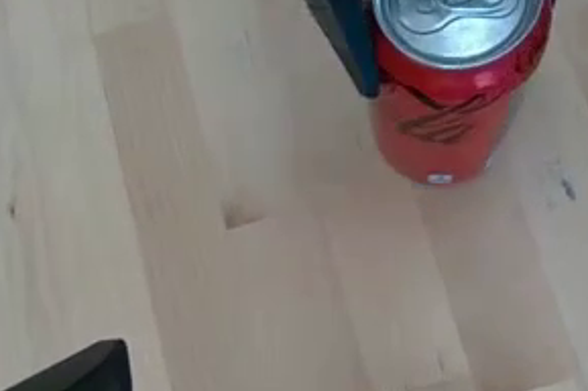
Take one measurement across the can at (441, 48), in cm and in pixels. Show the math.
Actual size ≈ 5.3 cm
Opposite edges: (377, 51), (543, 45)
Apparent size = sqrt((543 - 377)^2 + (51 - 45)^2) = 166 px
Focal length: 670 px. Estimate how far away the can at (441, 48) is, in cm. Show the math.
Distance = focal length * actual size / apparent size = 670 * 5.3 / 166 = 21.4 cm
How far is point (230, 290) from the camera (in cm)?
33.0
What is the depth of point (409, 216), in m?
0.323
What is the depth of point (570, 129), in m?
0.319
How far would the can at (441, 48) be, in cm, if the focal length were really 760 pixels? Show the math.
Distance = focal length * actual size / apparent size = 760 * 5.3 / 166 = 24.3 cm
